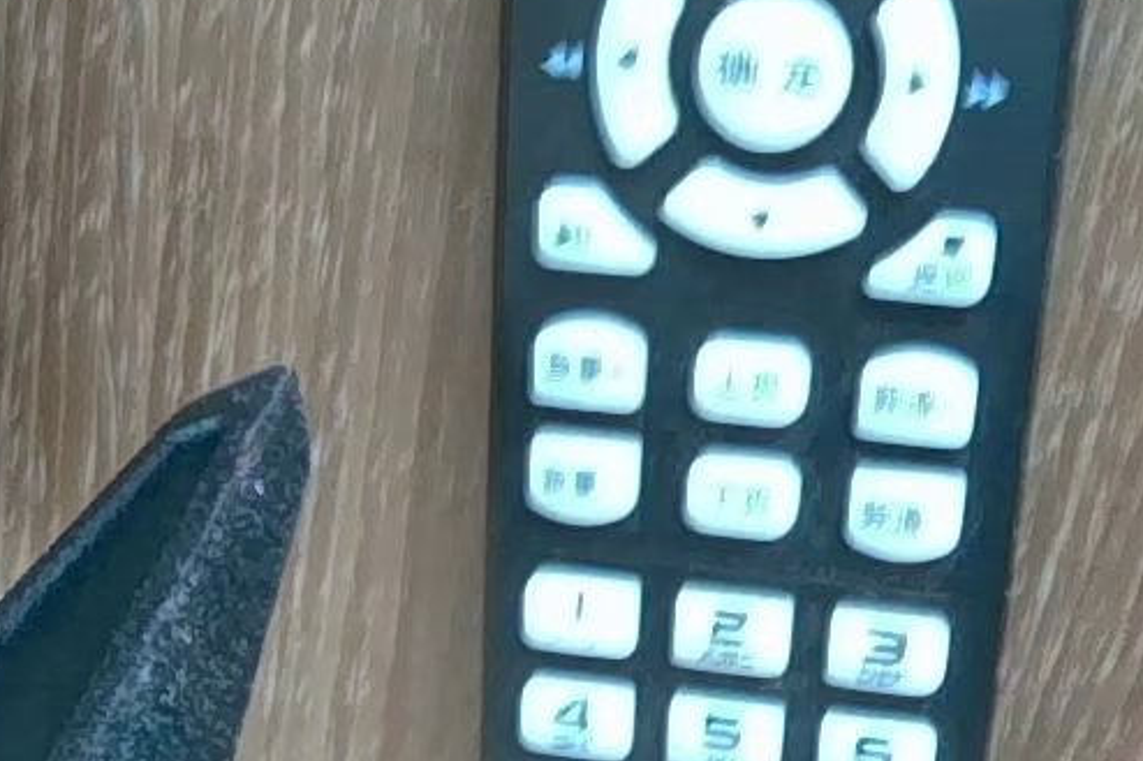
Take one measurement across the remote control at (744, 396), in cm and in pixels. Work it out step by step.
Actual size ≈ 4.8 cm
Edge pixels: (496, 386), (1026, 408)
Size in the image = √((1026 - 496)² + (408 - 386)²) = 530 px
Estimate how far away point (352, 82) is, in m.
0.152
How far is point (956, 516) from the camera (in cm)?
13.4
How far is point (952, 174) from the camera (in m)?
0.128
